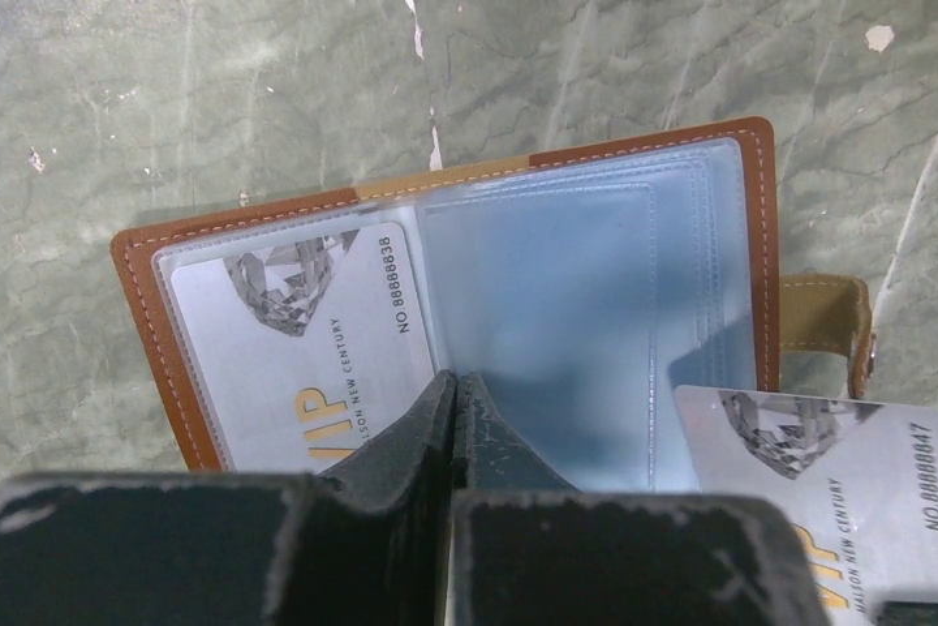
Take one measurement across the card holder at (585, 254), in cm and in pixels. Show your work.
Actual span ≈ 17.8 cm
Edge pixels: (161, 397), (852, 280)
Span in the image = sqrt((852 - 161)^2 + (397 - 280)^2) = 701 px
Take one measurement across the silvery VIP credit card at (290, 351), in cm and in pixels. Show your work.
Actual span ≈ 5.8 cm
Edge pixels: (193, 373), (423, 322)
Span in the image = sqrt((423 - 193)^2 + (373 - 322)^2) = 236 px
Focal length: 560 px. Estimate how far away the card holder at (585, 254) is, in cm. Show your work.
Distance from the camera = focal length * actual span / span in the image = 560 * 17.8 / 701 = 14.2 cm
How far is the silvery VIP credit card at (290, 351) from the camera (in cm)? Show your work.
Distance from the camera = focal length * actual span / span in the image = 560 * 5.8 / 236 = 13.8 cm
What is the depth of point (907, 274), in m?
0.161
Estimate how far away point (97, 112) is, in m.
0.129
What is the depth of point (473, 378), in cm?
13.4
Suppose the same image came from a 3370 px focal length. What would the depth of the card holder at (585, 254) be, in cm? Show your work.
Distance from the camera = focal length * actual span / span in the image = 3370 * 17.8 / 701 = 85.6 cm
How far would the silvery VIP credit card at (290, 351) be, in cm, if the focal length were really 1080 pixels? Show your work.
Distance from the camera = focal length * actual span / span in the image = 1080 * 5.8 / 236 = 26.5 cm
